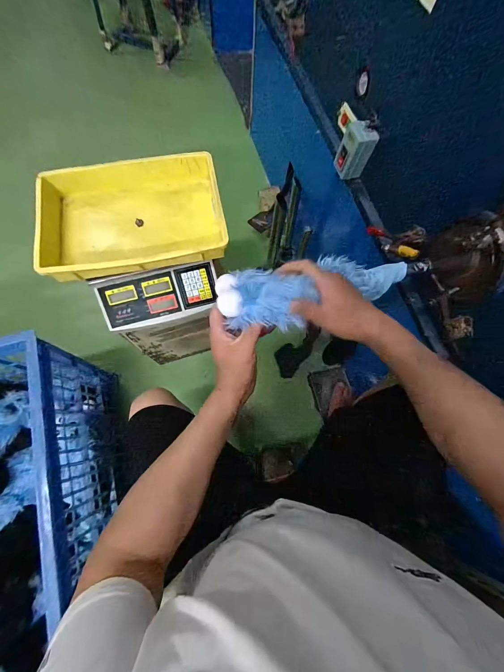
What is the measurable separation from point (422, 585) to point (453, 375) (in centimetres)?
19.8

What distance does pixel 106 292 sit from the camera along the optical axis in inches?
23.84

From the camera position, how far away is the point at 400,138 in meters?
0.56

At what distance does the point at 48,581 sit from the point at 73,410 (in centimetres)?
34.9

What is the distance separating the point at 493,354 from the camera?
1.470ft

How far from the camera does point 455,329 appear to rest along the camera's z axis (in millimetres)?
506

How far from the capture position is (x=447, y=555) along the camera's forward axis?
0.43 metres

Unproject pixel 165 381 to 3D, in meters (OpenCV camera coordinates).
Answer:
(-0.349, 0.185, 1.121)

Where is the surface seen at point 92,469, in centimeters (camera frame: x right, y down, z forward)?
(-41.1, 34.5, 71.6)

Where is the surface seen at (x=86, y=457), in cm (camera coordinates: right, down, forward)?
(-41.6, 30.7, 70.0)

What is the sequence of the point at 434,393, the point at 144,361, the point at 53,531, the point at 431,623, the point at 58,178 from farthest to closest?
1. the point at 144,361
2. the point at 58,178
3. the point at 53,531
4. the point at 434,393
5. the point at 431,623

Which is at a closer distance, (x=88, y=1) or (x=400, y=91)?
(x=400, y=91)

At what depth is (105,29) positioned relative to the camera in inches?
60.41

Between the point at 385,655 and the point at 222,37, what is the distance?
2.41 meters

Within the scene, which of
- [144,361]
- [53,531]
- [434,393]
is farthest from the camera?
[144,361]

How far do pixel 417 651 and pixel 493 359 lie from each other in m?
0.43

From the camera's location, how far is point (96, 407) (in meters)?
0.84

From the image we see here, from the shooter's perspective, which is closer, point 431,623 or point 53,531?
point 431,623

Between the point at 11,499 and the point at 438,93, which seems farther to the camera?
the point at 11,499

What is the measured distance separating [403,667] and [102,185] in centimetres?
85.8

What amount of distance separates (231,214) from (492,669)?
1.60m

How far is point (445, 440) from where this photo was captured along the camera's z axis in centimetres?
32.0

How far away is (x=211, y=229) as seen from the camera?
25.70 inches
